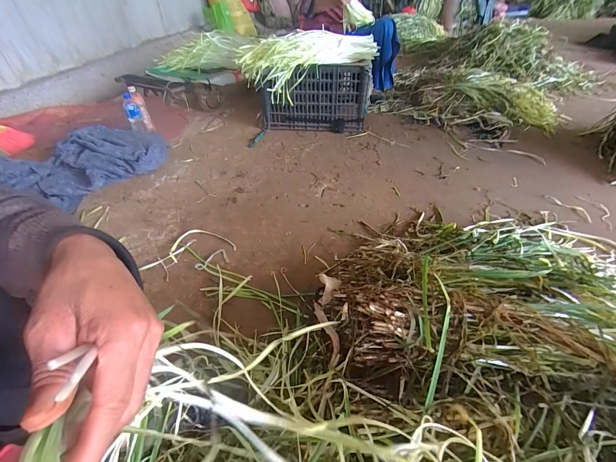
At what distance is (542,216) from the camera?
0.920 metres

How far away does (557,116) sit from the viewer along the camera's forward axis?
1551 mm

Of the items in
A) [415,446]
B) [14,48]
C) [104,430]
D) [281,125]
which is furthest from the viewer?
[14,48]

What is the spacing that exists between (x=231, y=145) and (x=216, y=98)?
495 millimetres

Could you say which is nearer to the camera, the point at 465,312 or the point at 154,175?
the point at 465,312

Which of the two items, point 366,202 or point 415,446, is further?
point 366,202

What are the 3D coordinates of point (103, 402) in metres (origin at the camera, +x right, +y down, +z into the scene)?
(-0.110, 0.092, 0.158)

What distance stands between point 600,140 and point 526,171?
47.9cm

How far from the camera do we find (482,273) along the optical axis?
0.548 metres

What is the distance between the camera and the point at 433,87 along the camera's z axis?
1.657 m

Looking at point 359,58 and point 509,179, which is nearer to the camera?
point 509,179

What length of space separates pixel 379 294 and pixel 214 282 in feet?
1.454

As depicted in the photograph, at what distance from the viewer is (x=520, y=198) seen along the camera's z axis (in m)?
1.016

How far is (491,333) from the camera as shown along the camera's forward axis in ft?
1.466

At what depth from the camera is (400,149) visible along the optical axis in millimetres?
1309

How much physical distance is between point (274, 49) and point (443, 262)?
1.116 m

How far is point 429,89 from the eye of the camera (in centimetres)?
164.8

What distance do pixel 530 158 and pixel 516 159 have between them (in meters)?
0.054

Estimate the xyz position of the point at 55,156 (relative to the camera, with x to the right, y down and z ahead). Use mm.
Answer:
(-994, -292, 1158)

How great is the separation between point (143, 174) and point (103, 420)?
1.181 metres

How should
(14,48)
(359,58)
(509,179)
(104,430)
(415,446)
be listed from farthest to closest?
(14,48), (359,58), (509,179), (415,446), (104,430)

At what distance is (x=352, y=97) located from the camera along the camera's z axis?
4.619 ft

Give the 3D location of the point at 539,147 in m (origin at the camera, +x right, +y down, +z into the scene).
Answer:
(1.033, -0.375, 1.316)
